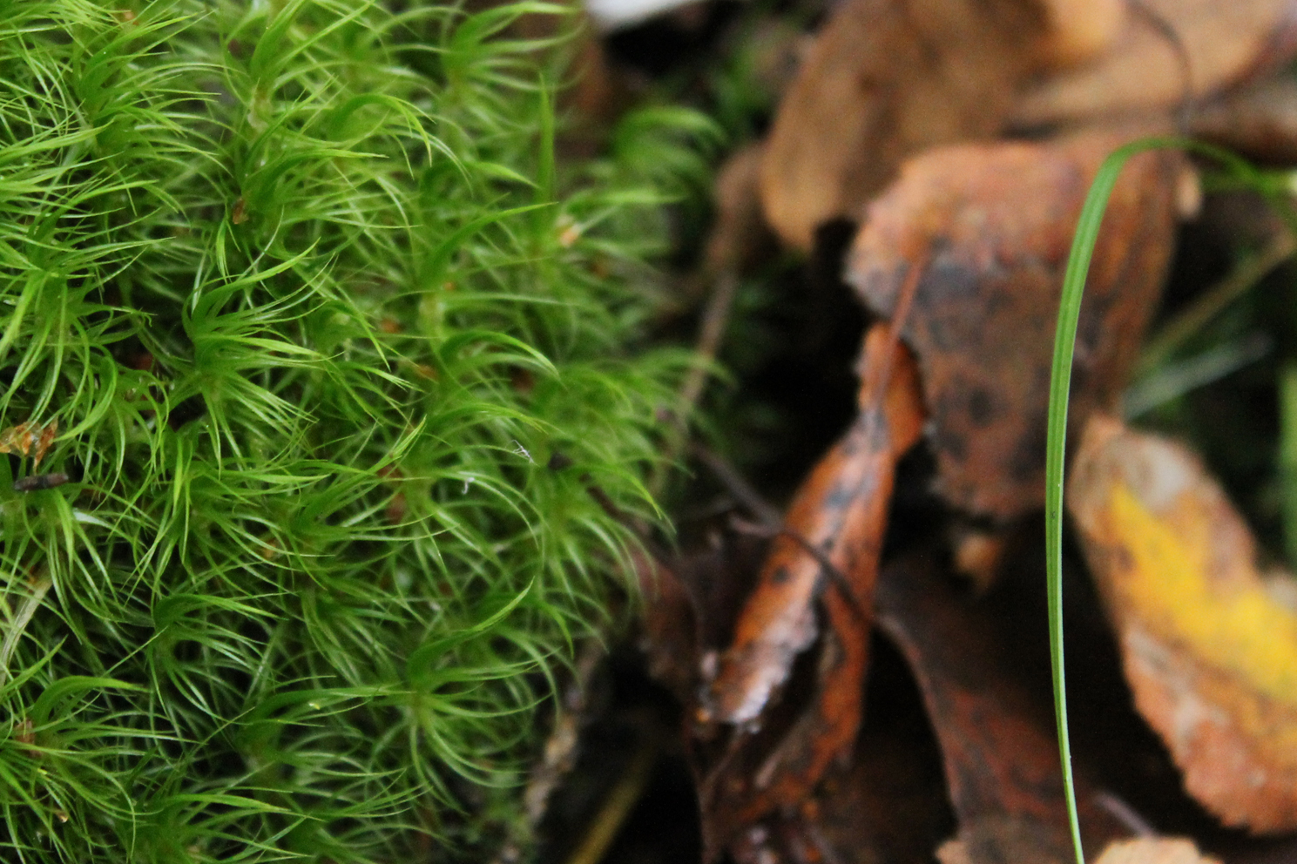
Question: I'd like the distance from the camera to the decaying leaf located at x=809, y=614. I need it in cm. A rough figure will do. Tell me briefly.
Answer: Maybe 15 centimeters.

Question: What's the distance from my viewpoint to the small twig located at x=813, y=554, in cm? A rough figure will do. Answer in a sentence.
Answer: I'd say 15 centimeters.

